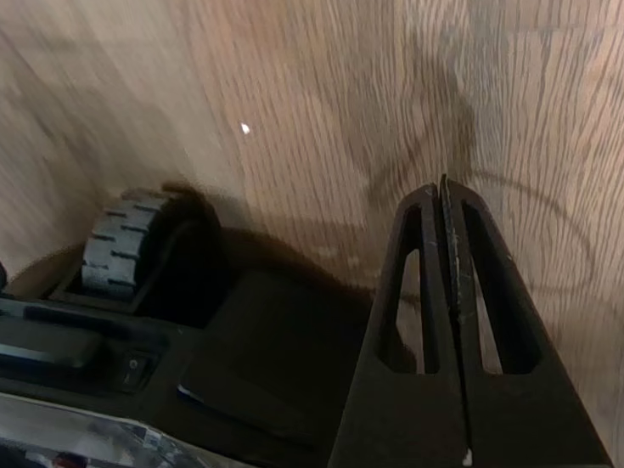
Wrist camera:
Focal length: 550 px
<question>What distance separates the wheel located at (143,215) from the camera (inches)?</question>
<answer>~18.8 in</answer>
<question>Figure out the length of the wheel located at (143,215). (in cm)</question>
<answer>~10.8 cm</answer>
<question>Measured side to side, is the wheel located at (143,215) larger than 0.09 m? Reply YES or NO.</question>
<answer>NO</answer>
